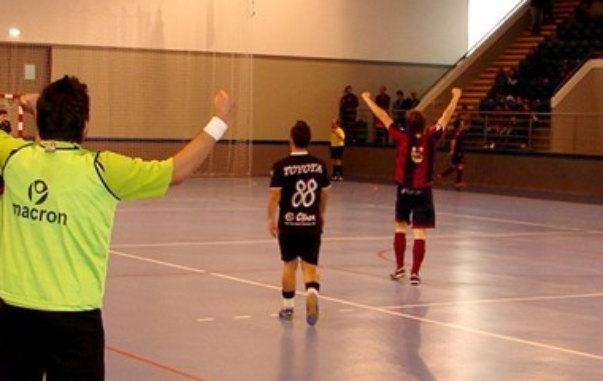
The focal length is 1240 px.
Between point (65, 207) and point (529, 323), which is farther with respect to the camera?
point (529, 323)

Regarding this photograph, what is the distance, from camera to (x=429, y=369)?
30.0 ft

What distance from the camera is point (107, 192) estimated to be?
503 cm

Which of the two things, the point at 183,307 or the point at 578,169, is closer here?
the point at 183,307

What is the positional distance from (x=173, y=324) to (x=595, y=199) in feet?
63.1

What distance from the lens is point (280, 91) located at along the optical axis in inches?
1367

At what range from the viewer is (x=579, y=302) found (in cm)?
1266

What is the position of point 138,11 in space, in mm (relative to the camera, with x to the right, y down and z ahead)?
(-4140, -4539, 31602)

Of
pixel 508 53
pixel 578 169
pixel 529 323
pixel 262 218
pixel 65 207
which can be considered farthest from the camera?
pixel 508 53

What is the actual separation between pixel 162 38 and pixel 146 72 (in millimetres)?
969

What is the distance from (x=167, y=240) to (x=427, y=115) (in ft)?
64.3

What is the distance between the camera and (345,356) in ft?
31.2

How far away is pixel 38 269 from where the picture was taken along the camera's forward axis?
496 cm

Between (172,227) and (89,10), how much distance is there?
13.2 meters

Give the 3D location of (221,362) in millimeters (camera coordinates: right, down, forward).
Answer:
(-591, 1272, 9113)

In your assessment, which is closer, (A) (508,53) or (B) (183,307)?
(B) (183,307)

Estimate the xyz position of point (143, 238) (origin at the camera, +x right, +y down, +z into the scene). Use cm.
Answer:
(-223, 68, 1742)

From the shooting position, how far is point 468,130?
3355 cm

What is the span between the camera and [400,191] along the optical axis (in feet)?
44.6

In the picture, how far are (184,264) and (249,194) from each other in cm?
1242

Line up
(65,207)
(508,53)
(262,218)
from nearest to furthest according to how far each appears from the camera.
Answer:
(65,207)
(262,218)
(508,53)

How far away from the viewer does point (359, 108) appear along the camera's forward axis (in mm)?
35807

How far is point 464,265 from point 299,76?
20.1 metres
